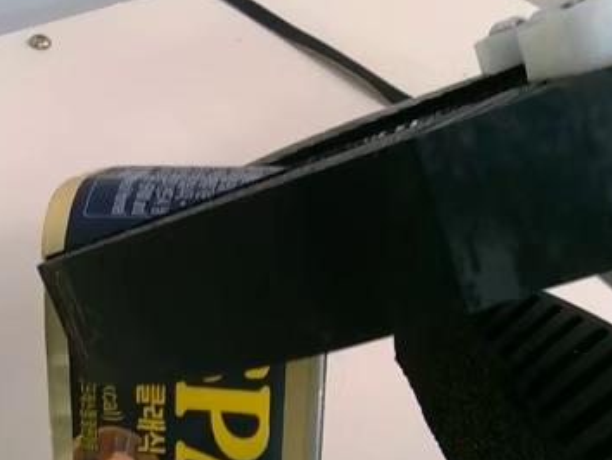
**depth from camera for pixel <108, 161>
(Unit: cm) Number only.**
35.6

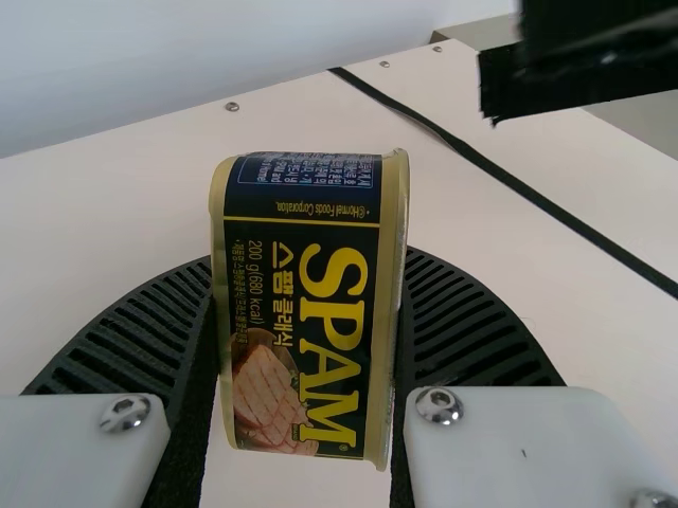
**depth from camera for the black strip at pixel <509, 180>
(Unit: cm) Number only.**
43.3

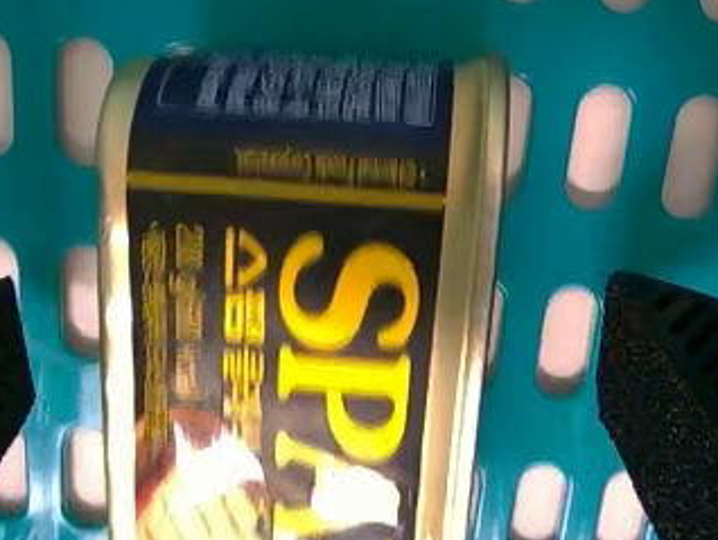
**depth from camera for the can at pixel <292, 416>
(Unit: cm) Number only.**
11.6

